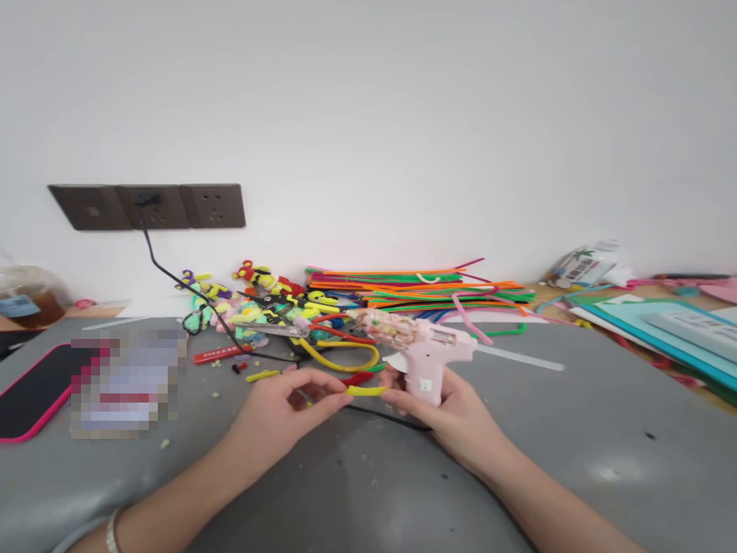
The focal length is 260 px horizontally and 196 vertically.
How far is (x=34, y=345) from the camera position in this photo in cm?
25.2

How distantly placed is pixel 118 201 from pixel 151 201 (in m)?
0.055

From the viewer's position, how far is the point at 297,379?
0.745 feet

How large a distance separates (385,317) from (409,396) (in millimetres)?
93

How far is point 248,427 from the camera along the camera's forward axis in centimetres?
19.0

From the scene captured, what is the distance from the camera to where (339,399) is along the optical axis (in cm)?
22.9

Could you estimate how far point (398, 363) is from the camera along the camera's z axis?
0.261 meters

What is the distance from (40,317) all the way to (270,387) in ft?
1.541

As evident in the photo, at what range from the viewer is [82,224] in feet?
0.901

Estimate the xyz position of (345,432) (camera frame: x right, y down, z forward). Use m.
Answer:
(-0.025, 0.210, 0.264)

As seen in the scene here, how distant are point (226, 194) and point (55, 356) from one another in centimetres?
37.3

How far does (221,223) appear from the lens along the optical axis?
0.349 metres

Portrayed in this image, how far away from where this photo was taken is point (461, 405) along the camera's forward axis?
0.832 ft

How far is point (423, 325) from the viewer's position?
25.0 cm

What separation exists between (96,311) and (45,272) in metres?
0.119

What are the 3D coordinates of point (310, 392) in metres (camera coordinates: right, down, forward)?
(-0.060, 0.159, 0.259)

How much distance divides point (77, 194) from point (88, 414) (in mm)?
363

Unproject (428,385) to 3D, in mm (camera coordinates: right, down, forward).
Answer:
(48, 127, 251)
